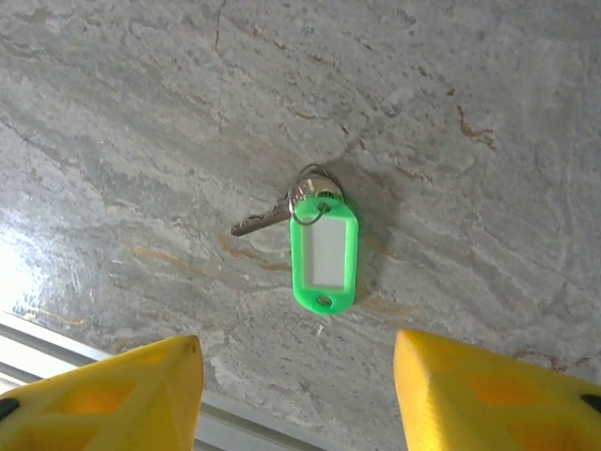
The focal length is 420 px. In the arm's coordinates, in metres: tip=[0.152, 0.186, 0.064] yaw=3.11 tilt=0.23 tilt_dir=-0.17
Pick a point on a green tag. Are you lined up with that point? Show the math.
Green tag: pixel (325, 245)
Going straight down, the gripper lands at: (330, 243)
Gap right in the picture ≈ -0.002 m
Gap up in the picture ≈ -0.001 m
Picture right, in the arm's axes = (cos(yaw), sin(yaw)) = (cos(3.11), sin(3.11)) = (-1.000, 0.032)
Picture up, in the arm's axes = (-sin(yaw), cos(yaw)) = (-0.032, -1.000)
Move = gap right · picture right + gap up · picture up = -0.002 · (-1.000, 0.032) + (-0.001) · (-0.032, -1.000) = (0.002, 0.001) m
Target = tip + move = (0.152, 0.186) + (0.002, 0.001) = (0.154, 0.187) m
Distance to move = √(0.002² + 0.001²) = 0.002 m
Lined up (within 0.02 m)? 0.002 < 0.02, so yes
